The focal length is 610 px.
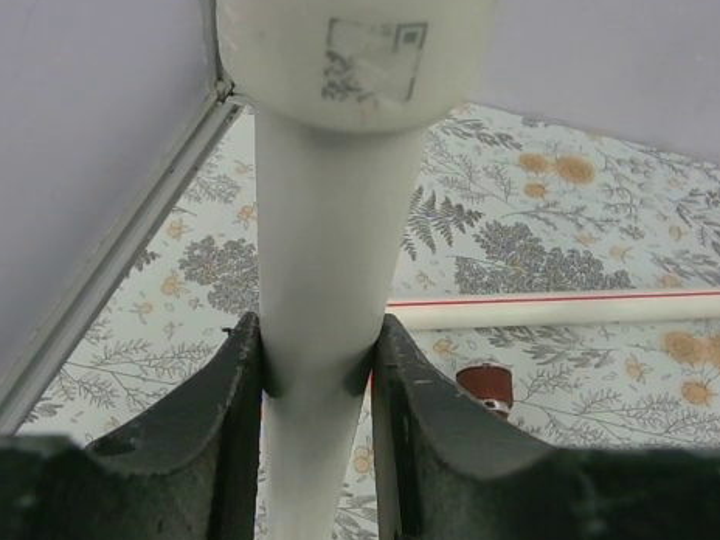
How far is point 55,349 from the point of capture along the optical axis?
46.5 cm

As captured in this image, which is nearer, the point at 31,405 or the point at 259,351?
the point at 259,351

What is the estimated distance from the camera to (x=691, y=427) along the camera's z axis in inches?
17.42

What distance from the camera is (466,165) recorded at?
59.4 centimetres

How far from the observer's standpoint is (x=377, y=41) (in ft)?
0.228

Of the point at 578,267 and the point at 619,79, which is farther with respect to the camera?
the point at 619,79

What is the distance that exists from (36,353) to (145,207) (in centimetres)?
16.7

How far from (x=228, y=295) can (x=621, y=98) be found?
1.418ft

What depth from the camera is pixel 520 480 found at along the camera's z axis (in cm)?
4.5

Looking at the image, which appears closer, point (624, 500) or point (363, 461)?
point (624, 500)

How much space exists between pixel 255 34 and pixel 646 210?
1.889ft

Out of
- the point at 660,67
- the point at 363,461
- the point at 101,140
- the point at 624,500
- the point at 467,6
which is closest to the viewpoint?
the point at 624,500

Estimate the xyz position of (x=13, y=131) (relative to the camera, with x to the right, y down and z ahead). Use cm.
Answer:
(-23.8, -9.5, 40.1)

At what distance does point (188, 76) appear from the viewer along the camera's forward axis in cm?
63.7

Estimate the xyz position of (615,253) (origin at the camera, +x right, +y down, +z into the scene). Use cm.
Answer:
(22.1, -1.5, 53.8)

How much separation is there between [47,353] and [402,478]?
0.456m

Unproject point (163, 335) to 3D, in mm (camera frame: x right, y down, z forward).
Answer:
(-146, 49, 447)

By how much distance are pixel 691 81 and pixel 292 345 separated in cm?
59.3

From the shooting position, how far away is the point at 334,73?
0.072m

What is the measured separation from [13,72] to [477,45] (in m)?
0.408

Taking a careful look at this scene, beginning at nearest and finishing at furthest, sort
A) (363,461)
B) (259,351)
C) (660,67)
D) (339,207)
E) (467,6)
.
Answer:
(467,6)
(339,207)
(259,351)
(363,461)
(660,67)

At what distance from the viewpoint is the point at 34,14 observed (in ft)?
1.284

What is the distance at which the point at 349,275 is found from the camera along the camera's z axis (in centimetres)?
10.5
